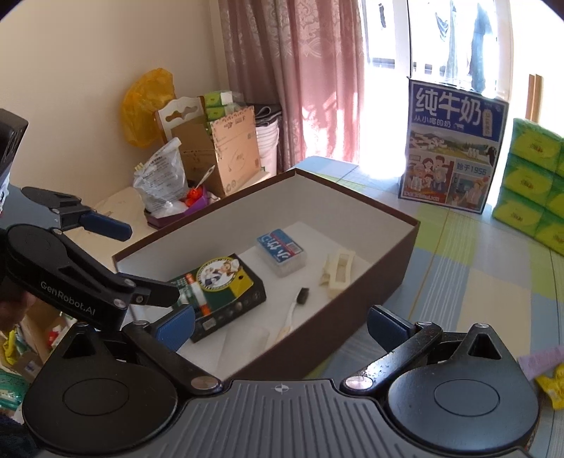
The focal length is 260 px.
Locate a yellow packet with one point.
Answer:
(553, 385)

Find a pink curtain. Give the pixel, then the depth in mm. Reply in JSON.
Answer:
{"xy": [292, 81], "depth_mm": 1403}

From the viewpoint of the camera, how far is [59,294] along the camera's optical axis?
0.336 ft

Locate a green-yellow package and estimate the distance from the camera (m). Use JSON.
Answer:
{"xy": [219, 282], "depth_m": 0.358}

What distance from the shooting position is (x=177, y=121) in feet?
4.340

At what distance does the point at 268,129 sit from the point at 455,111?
48.39 inches

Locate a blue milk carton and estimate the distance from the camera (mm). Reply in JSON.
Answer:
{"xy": [454, 148], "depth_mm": 439}

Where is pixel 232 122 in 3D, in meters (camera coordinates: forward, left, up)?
(1.206, 0.230, 0.610)

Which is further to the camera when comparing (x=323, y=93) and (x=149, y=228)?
(x=323, y=93)

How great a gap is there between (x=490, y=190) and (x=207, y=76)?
2016 millimetres

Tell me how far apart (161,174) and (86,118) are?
75.7 cm

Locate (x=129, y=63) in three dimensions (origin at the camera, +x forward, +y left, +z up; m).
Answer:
(1.191, 0.951, 1.156)

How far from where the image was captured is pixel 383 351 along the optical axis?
0.996ft

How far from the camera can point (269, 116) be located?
57.10 inches

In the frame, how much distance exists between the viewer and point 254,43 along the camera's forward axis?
143.1 cm

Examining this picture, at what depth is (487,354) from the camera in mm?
64

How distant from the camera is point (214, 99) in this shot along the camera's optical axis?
4.279ft

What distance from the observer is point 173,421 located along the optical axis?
1.71 inches

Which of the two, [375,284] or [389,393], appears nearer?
[389,393]

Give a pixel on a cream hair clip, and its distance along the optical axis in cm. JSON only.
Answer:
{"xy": [338, 269], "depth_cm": 38.6}

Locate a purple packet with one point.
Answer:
(541,359)

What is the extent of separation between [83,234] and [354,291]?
4.775 feet

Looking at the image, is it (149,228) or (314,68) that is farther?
(314,68)
